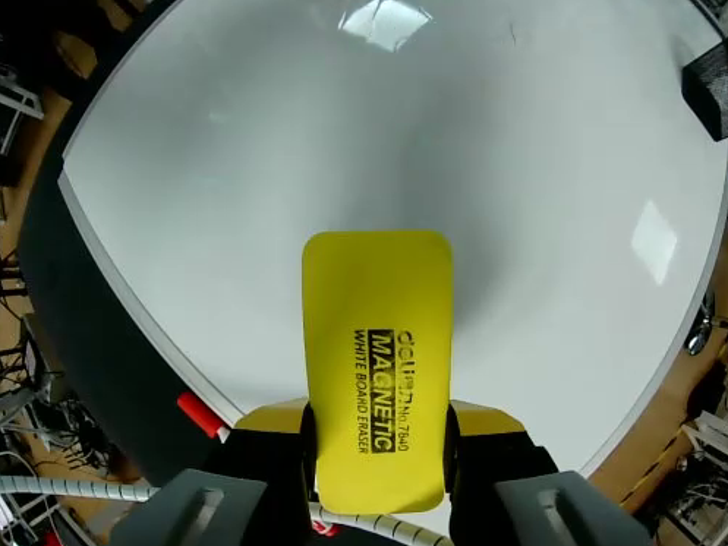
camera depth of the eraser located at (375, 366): 0.09 metres
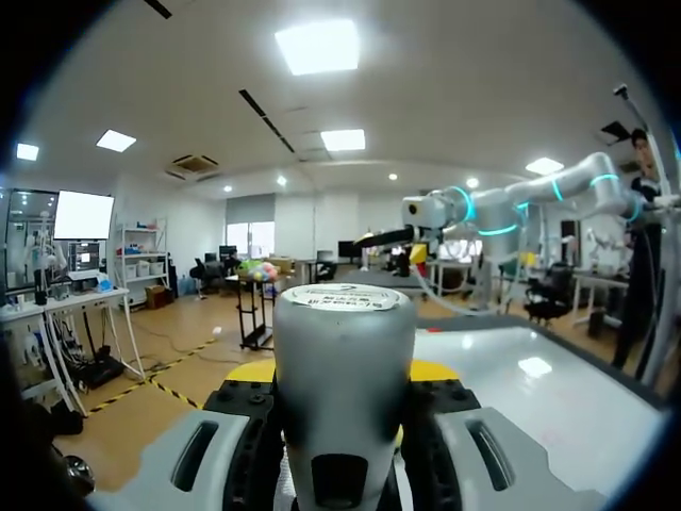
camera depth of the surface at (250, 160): 3.42 metres
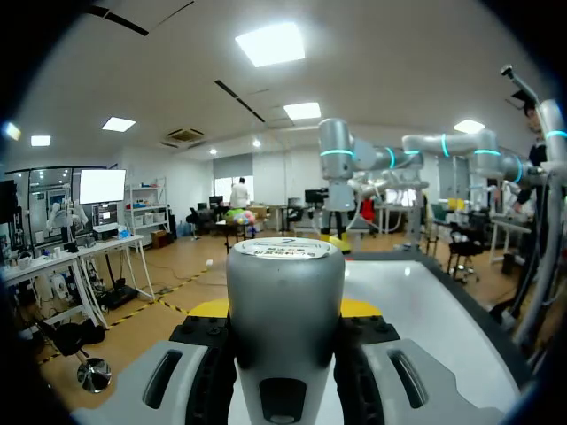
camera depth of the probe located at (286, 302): 0.06 metres
